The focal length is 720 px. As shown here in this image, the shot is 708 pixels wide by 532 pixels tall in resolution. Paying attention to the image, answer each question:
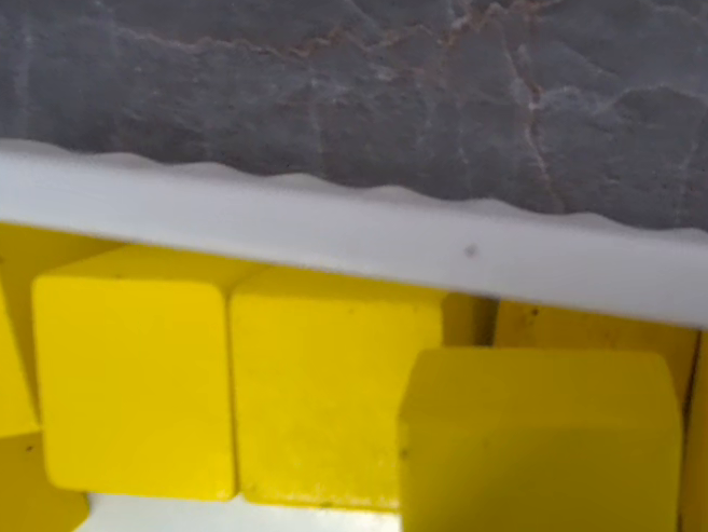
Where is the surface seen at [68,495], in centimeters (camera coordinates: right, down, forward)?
(-5.1, 4.0, 15.9)

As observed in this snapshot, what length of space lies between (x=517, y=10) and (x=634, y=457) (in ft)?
0.23

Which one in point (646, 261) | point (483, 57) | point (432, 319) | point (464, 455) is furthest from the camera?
point (483, 57)

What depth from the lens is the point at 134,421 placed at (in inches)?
4.51

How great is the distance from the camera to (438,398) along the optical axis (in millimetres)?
77

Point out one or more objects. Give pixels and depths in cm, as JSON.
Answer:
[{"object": "white tub", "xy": [494, 236], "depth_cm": 5.6}]

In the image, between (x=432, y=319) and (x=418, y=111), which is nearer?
(x=432, y=319)

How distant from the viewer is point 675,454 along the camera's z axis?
68 mm

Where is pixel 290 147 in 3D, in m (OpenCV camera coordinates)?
(-0.010, -0.020, 0.133)

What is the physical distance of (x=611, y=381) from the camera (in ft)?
0.25

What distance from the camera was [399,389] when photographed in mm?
98

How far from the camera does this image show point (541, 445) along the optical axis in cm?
7.1

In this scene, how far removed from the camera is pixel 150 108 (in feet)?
0.46

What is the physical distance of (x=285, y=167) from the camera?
0.439 ft

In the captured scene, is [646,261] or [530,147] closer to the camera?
[646,261]

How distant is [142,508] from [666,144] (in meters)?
0.12

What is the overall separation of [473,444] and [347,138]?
0.07 meters
